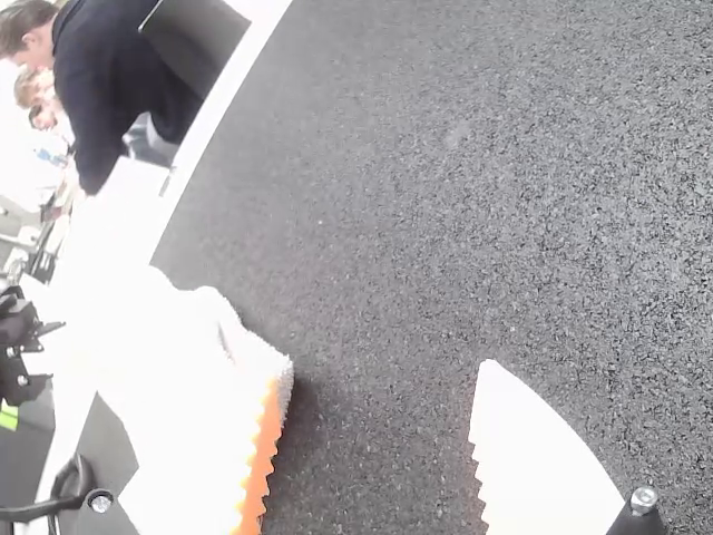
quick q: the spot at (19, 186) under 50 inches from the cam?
no
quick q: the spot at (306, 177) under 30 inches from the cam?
yes
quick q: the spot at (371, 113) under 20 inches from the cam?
yes
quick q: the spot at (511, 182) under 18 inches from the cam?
yes
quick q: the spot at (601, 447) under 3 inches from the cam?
no
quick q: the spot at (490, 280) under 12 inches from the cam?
yes
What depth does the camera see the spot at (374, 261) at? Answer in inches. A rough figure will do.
11 inches
